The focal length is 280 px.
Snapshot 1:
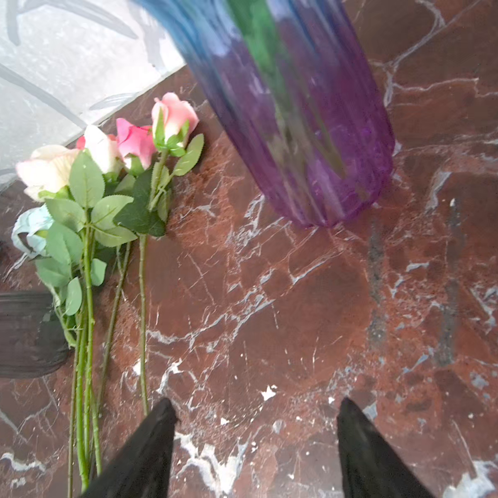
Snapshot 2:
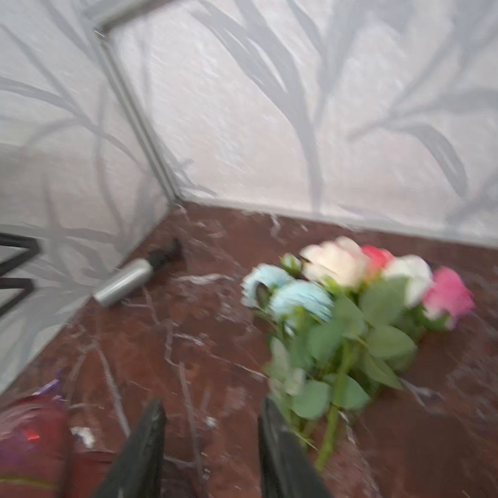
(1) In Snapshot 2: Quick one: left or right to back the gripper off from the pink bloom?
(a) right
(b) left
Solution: b
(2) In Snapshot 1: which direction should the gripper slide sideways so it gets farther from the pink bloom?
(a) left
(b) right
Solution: b
